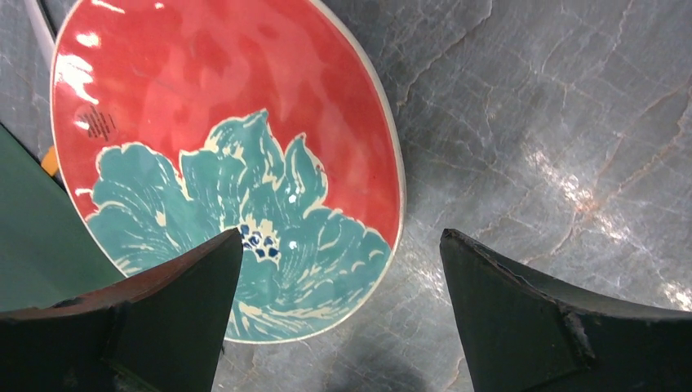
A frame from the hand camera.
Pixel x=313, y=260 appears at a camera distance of 8 inches.
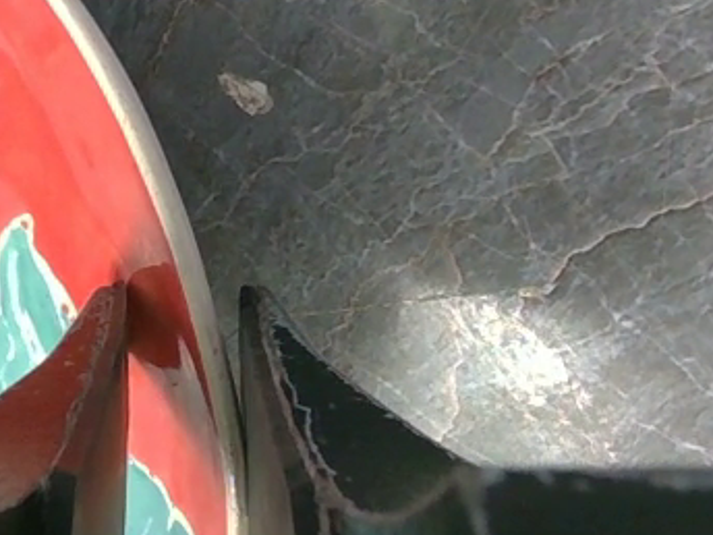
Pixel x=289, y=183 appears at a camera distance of 6 inches.
